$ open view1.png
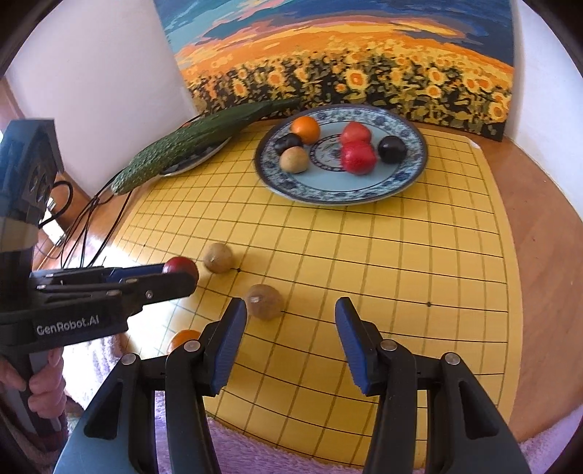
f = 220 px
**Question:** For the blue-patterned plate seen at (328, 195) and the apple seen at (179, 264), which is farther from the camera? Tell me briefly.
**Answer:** The blue-patterned plate is further.

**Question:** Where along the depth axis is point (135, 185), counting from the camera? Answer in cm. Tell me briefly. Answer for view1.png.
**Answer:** About 26.5 cm from the camera.

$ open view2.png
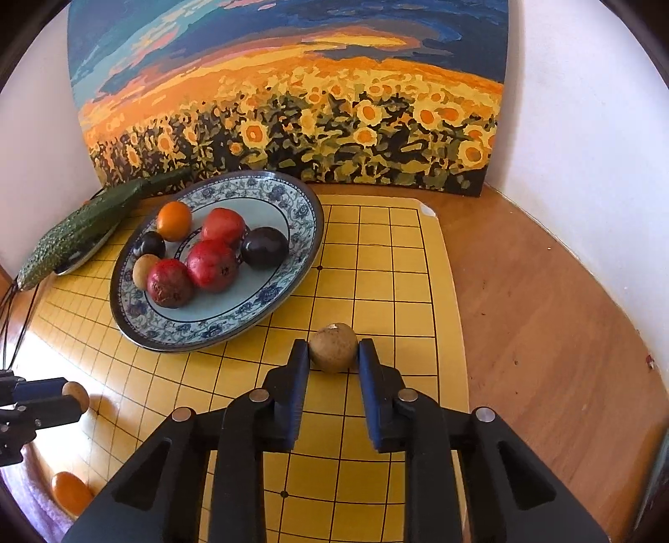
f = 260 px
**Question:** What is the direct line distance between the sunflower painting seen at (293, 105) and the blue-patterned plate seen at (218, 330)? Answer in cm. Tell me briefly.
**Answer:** My estimate is 18.4 cm.

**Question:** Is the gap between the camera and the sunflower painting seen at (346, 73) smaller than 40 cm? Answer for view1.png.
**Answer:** Yes

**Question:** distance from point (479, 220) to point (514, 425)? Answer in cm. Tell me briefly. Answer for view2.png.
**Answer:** Estimated: 17.0 cm.

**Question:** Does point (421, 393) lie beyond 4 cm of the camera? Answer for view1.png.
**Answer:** Yes

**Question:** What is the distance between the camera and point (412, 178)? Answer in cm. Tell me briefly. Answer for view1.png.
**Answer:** The depth is 15.7 cm.

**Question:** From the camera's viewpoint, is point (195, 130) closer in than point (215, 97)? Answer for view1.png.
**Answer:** Yes

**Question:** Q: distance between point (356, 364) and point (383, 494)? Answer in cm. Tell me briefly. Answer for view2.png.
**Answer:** Best guess: 7.0 cm.

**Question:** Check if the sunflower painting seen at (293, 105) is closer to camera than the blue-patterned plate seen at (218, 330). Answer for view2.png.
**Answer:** No

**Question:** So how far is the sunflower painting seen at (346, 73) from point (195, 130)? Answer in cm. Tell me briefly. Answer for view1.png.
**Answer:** I get 20.6 cm.

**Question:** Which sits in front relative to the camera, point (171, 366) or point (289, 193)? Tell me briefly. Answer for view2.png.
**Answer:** Point (171, 366) is closer.

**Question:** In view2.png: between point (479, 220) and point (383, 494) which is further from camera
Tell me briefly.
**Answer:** Point (479, 220) is more distant.

